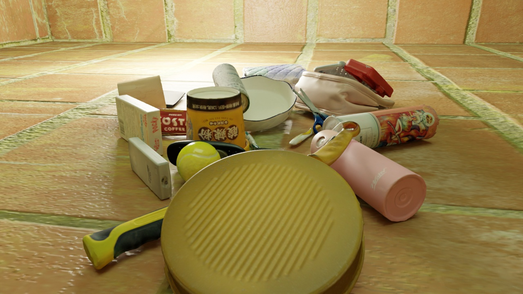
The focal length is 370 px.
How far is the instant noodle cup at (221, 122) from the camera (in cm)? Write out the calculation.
Opposite edges: (217, 86), (217, 141)
Physical span across the line of sight ≈ 9.7 cm
Apparent span = 141 - 86 = 55 px
Distance from the camera = focal length · physical span / apparent span = 370 · 9.7 / 55 = 65.3 cm
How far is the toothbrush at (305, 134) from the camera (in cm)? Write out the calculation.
Opposite edges: (289, 144), (322, 122)
Physical span across the line of sight ≈ 8.1 cm
Apparent span = √((322 - 289)² + (144 - 122)²) = 40 px
Distance from the camera = focal length · physical span / apparent span = 370 · 8.1 / 40 = 74.9 cm
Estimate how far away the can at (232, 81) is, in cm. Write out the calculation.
Opposite edges: (213, 69), (249, 103)
Physical span across the line of sight ≈ 10.5 cm
Apparent span = √((249 - 213)² + (103 - 69)²) = 50 px
Distance from the camera = focal length · physical span / apparent span = 370 · 10.5 / 50 = 77.7 cm
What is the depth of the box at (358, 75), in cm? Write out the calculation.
Opposite edges: (315, 67), (391, 96)
Physical span across the line of sight ≈ 20.6 cm
Apparent span = √((391 - 315)² + (96 - 67)²) = 81 px
Distance from the camera = focal length · physical span / apparent span = 370 · 20.6 / 81 = 94.1 cm
